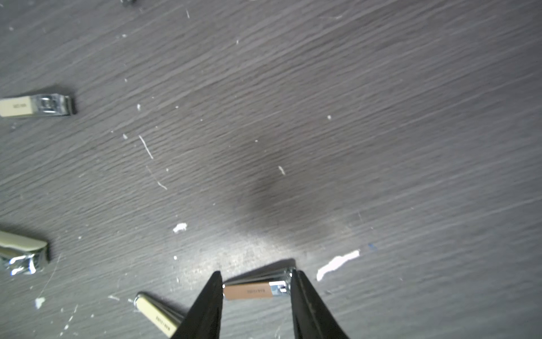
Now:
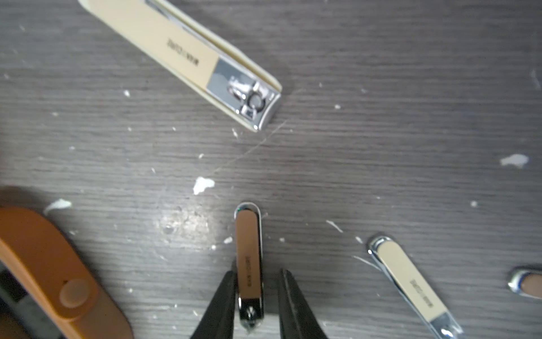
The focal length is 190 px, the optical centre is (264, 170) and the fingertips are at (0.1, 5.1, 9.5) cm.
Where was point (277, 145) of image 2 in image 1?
[63, 268]
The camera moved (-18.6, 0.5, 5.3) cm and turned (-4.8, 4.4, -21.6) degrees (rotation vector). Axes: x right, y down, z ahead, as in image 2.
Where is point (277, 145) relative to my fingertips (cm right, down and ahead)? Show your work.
Match in image 1: (63, 268)
Lens distortion: small
Corrected for the turn = (63, 268) rotated by (4.8, -4.4, 21.6) degrees = (13, 169)
Shift in x = 13 - 277 = -264 px
Pixels from centre = 13 - 264 = -251 px
Depth = (focal length * move right - pixels from centre * move ahead) / shift = (190 * (-18.6) - (-251) * 5.3) / (-264) = (-3534 - (-1330.3)) / (-264) = -2203.7 / (-264) = 8.3 cm
Right of the camera = (x - centre x) * depth / focal length = (277 - 264) * 8.3 / 190 = 0.6 cm
Down from the camera = (y - centre y) * depth / focal length = (145 - 170) * 8.3 / 190 = -1.1 cm
From the fingertips = (right, down, depth) - fingertips = (0.6, -1.1, 8.3) - (0.1, 5.1, 9.5) = (0.5, -6.2, -1.2) cm
Would closing now pinch that exact spot? no
